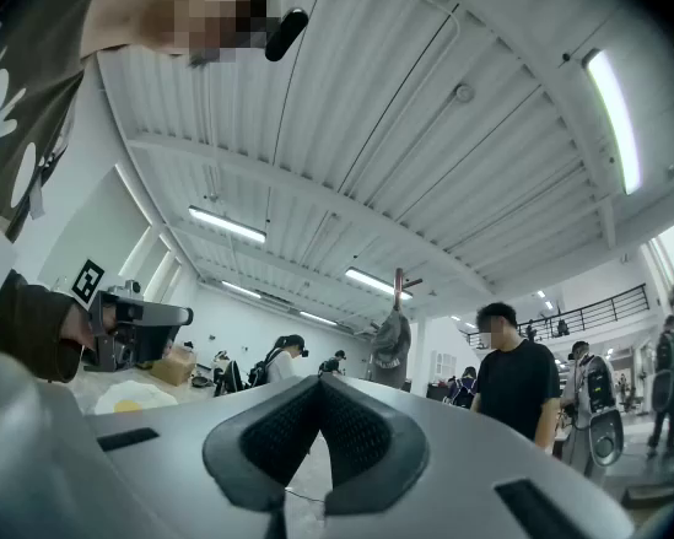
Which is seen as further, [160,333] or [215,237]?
[215,237]

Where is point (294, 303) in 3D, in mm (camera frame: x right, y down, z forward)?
(-1152, 924, 4828)

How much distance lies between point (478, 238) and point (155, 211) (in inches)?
196.00

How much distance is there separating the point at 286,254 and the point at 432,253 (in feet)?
7.697

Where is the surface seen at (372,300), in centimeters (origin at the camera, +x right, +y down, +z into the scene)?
(76.3, 64.8, 389.2)

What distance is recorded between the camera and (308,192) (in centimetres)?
177.8

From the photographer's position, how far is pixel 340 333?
5315 millimetres

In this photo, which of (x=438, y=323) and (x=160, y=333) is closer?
(x=160, y=333)

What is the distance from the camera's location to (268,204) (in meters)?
2.252

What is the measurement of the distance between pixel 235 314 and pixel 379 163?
15.690 ft

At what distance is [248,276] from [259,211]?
2520 millimetres

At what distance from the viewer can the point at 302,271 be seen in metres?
3.503

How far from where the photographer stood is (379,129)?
128.6cm

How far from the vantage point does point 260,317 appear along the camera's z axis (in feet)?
15.209

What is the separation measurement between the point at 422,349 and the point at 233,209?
4185 mm

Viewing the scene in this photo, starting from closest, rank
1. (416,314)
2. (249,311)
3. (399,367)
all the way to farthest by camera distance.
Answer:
(399,367), (416,314), (249,311)

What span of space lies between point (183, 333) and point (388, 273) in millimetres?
5235

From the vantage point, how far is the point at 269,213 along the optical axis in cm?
239.7

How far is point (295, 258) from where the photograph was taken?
3.314 m

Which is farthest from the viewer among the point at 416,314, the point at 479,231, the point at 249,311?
the point at 249,311

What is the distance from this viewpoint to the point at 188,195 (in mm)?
2249

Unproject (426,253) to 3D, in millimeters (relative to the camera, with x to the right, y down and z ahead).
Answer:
(1122, -208, 2232)

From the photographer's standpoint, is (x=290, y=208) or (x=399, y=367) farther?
(x=290, y=208)
